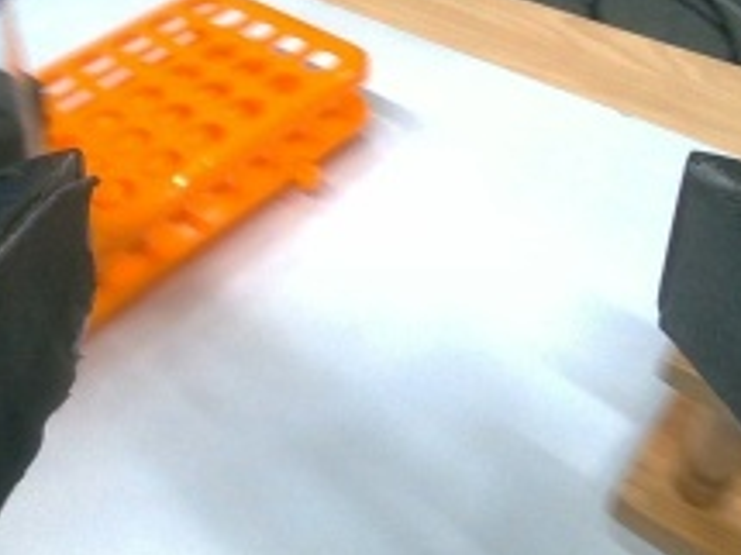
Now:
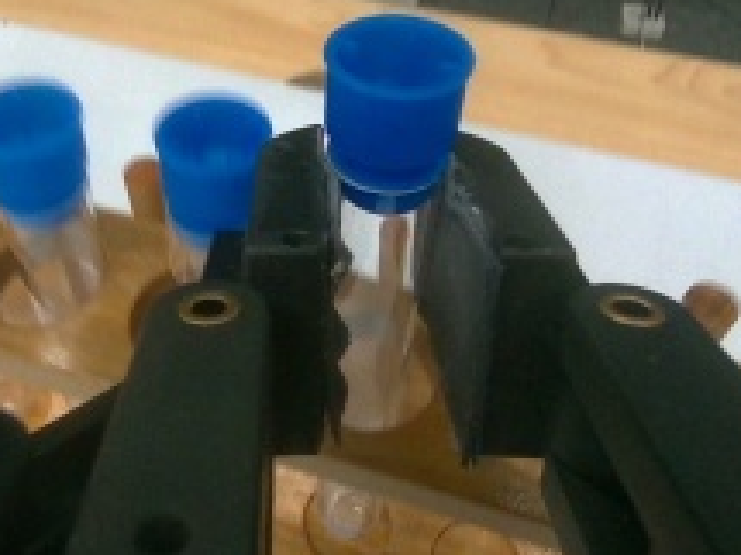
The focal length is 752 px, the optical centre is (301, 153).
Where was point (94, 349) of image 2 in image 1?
out of view
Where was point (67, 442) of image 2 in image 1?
on the gripper
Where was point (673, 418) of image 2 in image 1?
on the gripper
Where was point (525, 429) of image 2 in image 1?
on the gripper
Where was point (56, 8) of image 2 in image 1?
[644, 100]
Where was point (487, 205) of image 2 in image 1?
on the gripper
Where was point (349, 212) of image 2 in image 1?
out of view
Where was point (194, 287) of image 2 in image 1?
on the gripper
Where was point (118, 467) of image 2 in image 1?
on the gripper
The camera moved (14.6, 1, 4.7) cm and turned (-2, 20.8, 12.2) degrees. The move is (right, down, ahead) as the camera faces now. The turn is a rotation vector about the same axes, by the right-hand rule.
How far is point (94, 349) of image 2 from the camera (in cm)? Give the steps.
Same point in image 1: out of view, so can't triangulate
Depth by eye: about 12.5 cm
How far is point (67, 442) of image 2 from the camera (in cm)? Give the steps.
Same point in image 1: it moves with the camera, so can't triangulate
Depth by eye: about 6.4 cm
